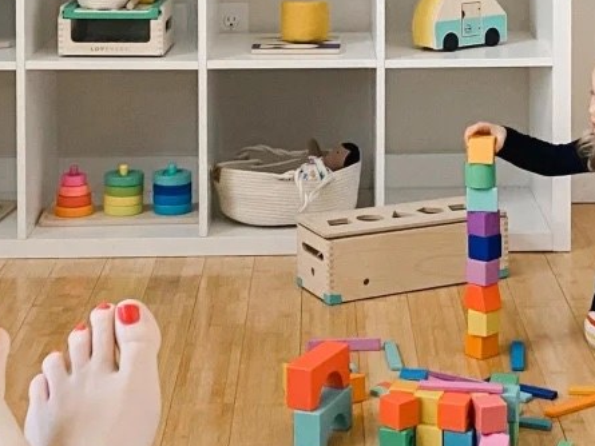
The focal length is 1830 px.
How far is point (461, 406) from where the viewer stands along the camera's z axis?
2.22 metres

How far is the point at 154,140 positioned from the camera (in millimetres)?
3839

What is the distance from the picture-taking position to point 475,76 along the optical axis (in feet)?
12.7

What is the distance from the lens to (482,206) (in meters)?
2.68

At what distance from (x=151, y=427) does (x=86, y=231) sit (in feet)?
6.97

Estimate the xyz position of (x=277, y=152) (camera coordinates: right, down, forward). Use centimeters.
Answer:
(-4, -14, 361)

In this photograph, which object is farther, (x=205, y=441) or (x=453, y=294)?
(x=453, y=294)

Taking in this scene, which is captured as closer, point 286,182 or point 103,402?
point 103,402

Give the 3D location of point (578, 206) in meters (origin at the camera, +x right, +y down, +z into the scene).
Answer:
(0.59, -0.03, 3.84)

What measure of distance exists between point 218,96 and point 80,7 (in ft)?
1.51

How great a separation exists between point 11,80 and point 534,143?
1.30 metres

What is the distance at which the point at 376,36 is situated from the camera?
11.1 ft

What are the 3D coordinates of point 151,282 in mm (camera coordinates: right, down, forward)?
(-252, 103, 3166)

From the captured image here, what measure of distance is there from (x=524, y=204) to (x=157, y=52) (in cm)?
80

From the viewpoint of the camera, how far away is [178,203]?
3521 millimetres

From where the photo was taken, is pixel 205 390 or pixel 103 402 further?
pixel 205 390

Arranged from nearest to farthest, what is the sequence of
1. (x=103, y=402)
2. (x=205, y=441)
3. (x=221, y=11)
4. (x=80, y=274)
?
(x=103, y=402) < (x=205, y=441) < (x=80, y=274) < (x=221, y=11)

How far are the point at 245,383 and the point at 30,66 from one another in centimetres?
105

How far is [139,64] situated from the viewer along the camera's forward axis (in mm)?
3336

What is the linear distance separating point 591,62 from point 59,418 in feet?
8.82

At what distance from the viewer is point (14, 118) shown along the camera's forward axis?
3.82 m

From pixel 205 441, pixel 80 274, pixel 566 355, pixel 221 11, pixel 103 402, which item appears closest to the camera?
pixel 103 402

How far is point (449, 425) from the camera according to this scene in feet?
7.33
